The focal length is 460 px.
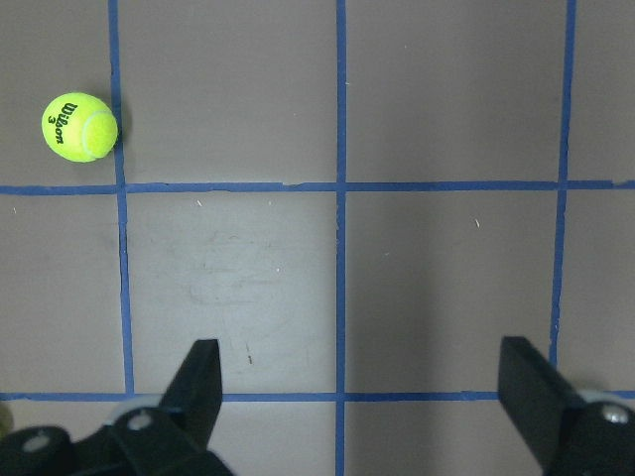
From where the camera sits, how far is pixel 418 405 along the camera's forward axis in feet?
1.723

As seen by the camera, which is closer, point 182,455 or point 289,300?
point 182,455

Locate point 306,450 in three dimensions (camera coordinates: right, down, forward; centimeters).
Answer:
(-2.2, 24.6, 53.1)

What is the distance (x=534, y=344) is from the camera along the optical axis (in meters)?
0.518

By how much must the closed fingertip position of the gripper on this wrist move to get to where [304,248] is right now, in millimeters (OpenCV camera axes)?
(-35, -26, 348)

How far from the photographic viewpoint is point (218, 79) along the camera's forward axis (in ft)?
1.604

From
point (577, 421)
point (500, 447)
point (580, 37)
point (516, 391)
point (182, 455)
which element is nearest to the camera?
point (182, 455)

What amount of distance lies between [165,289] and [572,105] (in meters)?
0.482

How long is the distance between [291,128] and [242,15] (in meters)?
0.126

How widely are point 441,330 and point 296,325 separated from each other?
0.529 feet

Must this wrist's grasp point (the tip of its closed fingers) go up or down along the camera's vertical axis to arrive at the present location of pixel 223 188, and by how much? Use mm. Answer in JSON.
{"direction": "up", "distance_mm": 90}

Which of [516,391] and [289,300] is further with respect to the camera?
[289,300]

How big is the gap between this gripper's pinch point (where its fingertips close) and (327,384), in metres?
0.385

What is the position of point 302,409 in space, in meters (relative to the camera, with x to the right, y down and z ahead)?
(-0.027, 0.196, 0.526)

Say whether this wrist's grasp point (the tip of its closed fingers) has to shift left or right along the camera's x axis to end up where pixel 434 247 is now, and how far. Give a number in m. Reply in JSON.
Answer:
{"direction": "right", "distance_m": 0.107}

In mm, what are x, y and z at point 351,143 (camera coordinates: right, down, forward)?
(28, -100, 495)

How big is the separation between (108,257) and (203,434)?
17.21 inches

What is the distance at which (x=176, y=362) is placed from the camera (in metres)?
0.521

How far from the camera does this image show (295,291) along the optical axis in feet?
1.679

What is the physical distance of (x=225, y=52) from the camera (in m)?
0.486

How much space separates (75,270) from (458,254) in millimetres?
421

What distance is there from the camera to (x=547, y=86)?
1.607 ft

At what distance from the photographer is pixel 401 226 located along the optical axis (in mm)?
505

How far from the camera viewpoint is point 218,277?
1.675ft

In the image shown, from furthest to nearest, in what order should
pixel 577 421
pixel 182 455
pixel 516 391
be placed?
pixel 516 391
pixel 577 421
pixel 182 455

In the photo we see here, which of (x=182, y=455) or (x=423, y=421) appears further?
(x=423, y=421)

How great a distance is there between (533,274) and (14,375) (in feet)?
1.944
